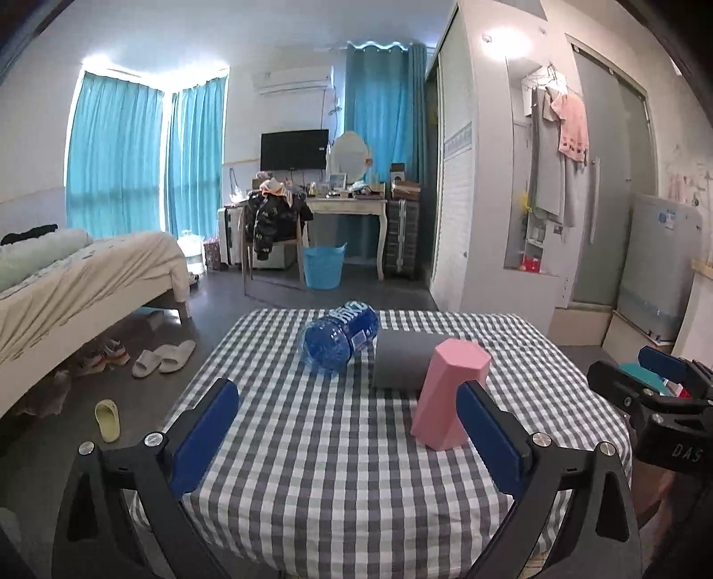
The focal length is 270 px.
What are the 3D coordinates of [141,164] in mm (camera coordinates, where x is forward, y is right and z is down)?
(2306, -2480, -1720)

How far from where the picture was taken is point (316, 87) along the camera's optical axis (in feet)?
7.27

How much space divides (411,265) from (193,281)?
2.00 m

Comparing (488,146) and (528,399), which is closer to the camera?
(528,399)

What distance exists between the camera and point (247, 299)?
6.453ft

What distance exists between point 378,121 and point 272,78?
126.8 cm

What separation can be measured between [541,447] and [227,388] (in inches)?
4.50

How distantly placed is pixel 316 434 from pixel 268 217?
1.65 m

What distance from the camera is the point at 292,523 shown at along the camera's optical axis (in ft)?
0.53

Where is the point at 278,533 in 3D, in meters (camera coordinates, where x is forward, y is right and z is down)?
(0.151, -0.051, 0.174)

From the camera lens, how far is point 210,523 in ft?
0.49

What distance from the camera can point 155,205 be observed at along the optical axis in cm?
274.9

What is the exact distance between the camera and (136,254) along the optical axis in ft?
3.65

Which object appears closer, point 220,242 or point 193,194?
point 220,242

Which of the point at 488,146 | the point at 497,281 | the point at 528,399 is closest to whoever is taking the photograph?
the point at 528,399

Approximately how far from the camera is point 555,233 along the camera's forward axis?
3.607 ft

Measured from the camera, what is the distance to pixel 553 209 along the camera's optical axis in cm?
97.7

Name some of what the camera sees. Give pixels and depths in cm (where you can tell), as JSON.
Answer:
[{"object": "checked tablecloth", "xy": [334, 446], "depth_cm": 24.0}, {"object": "pink faceted cup", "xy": [448, 394], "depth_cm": 21.5}, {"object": "grey cylinder", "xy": [403, 363], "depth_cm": 29.0}, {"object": "bed", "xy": [80, 276]}, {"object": "blue water bottle", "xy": [341, 341]}]
